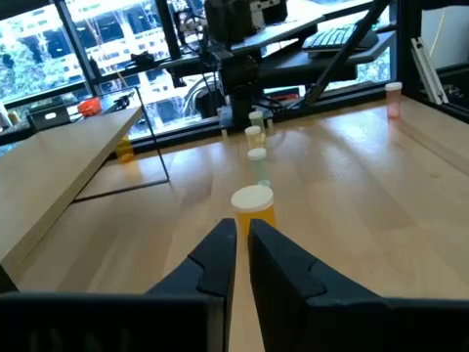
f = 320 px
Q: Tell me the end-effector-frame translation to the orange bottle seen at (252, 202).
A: Right by 1.2 inches, down by 3.4 inches, forward by 8.6 inches
